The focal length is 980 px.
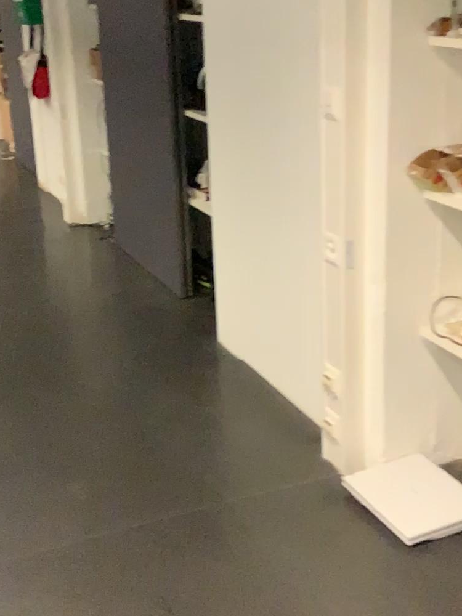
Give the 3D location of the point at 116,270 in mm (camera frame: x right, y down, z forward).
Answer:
(-570, -184, 4825)

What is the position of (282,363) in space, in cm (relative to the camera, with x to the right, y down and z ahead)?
(18, 19, 348)

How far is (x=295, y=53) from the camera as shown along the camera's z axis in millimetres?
3067

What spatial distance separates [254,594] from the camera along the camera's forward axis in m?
2.44

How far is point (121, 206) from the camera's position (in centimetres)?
494

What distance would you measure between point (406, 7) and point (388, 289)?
29.8 inches

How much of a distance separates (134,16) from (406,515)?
8.94 ft

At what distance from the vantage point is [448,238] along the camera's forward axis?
2.78 metres

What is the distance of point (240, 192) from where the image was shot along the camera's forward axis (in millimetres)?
3461

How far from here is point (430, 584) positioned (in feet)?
8.10

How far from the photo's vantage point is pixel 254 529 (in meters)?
2.71

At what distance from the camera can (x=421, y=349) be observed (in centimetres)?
283

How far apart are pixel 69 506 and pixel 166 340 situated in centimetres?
126

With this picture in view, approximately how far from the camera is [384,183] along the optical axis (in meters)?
2.66

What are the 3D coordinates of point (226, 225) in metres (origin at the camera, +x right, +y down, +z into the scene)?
(-0.02, -0.30, 3.58)
